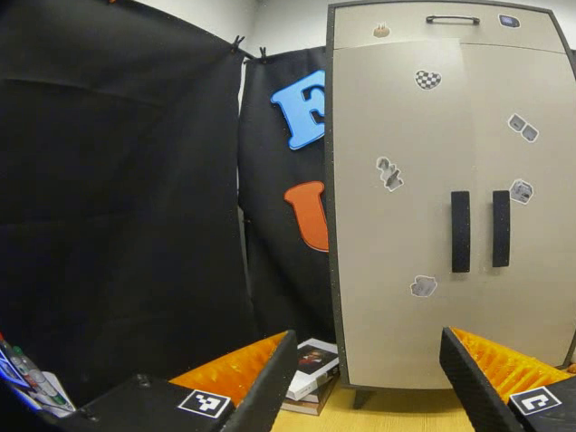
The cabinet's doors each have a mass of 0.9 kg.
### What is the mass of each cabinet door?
Each cabinet door has a mass of 0.9 kg.

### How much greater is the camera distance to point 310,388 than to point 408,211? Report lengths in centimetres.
20.4 centimeters.

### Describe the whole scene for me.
A tall beige-grey cabinet with dark edges, two black door handles and several stickers stands on a light wooden surface. Behind it hang black cloths, with a blue letter and an orange letter partly hidden by the cabinet. A few books lie beside the cabinet, and two gripper fingers with orange pads reach in from the bottom of the picture.

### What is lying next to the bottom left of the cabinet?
A small stack of books is lying next to the bottom left of the cabinet.

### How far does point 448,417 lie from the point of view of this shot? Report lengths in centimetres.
41.6 centimeters.

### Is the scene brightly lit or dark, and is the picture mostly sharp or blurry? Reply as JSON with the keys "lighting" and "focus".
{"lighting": "bright", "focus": "mostly sharp"}

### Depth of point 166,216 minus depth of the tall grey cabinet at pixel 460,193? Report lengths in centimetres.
48.0 centimeters.

